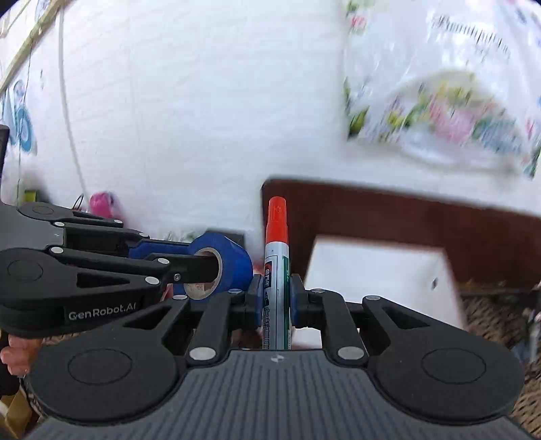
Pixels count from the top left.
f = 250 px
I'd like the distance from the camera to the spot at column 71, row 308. The distance from the camera to the spot at column 71, row 308 is 6.4 centimetres.
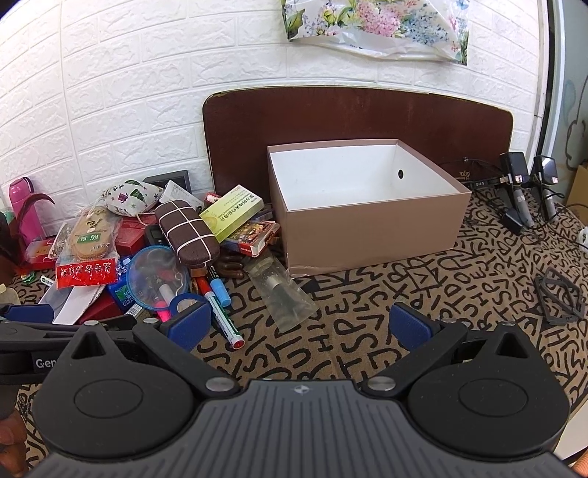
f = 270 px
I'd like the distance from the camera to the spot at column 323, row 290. The distance from the camera to the spot at column 323, row 290 is 39.7 centimetres.
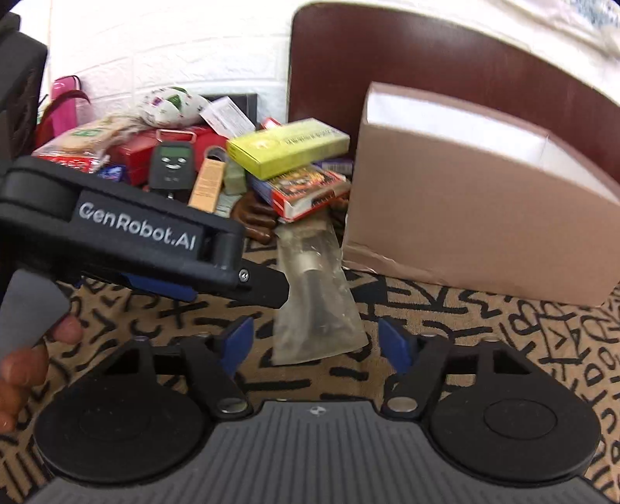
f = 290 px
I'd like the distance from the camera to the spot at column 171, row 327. The distance from the camera to the spot at column 171, row 327 is 18.1 centimetres.
